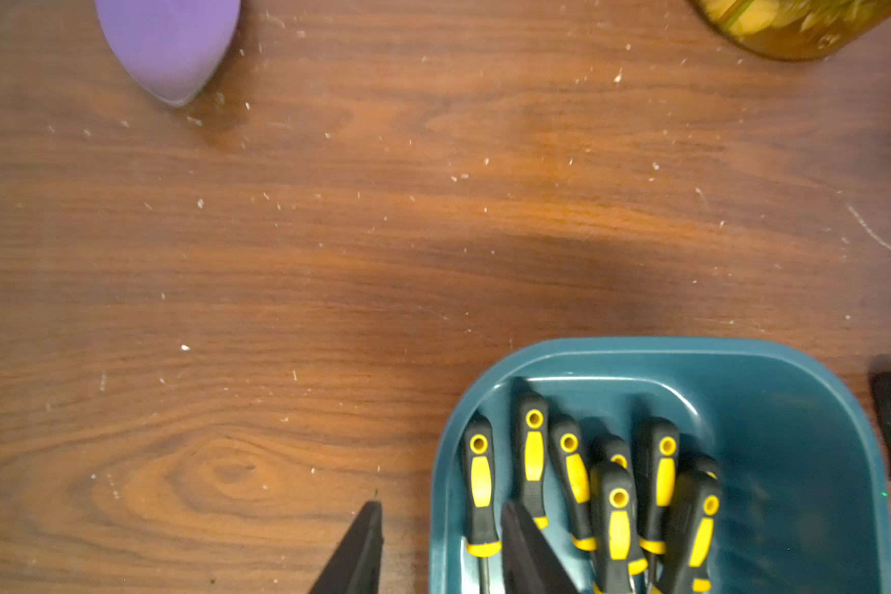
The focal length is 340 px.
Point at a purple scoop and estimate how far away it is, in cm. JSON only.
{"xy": [168, 22], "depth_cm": 17.9}
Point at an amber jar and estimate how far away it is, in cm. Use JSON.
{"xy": [792, 20], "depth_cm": 18.9}
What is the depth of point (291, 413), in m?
0.176
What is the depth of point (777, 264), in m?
0.200
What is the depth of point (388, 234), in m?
0.187
